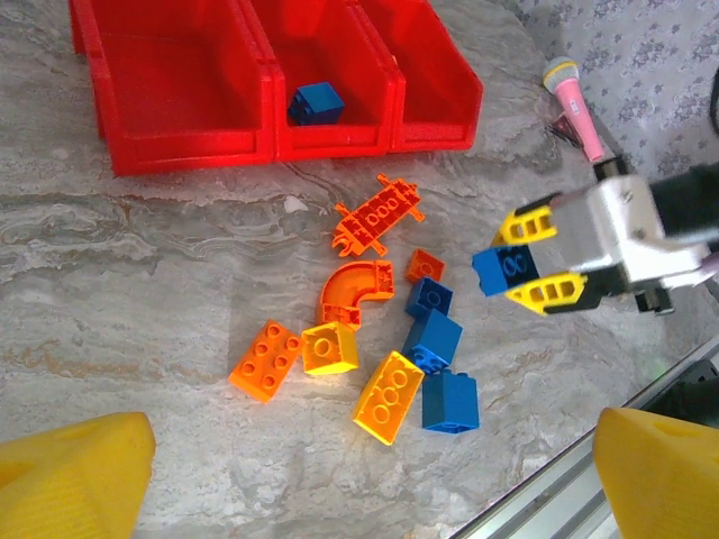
(1) Toward which side of the frame must the orange brick located at (x=258, y=375) be moved to get to the yellow lego located at (x=388, y=395)? Say left or right.
Solution: Right
(2) Along the gripper's pointing axis, does a displacement of 300 millimeters leave the fingertips short of the plane level with the yellow lego located at (x=388, y=395)? (yes/no)
Solution: No
